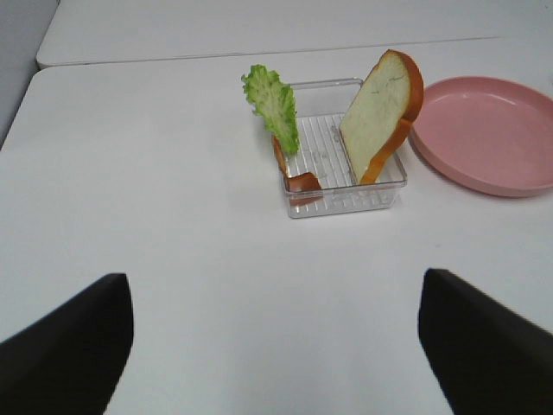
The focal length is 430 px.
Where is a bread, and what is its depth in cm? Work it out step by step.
Location: (383, 111)
Endpoints: (351, 167), (413, 61)
Span in pixels = √((413 − 351)² + (167 − 61)²) = 123 px
True span ≈ 13.9 cm
Distance = focal length × true span / span in pixels = 430 × 13.9 / 123 = 48.6 cm
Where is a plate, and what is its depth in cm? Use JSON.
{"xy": [482, 130], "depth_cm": 57.3}
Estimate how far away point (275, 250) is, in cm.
45.2
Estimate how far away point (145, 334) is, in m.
0.39
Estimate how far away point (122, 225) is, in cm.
47.0
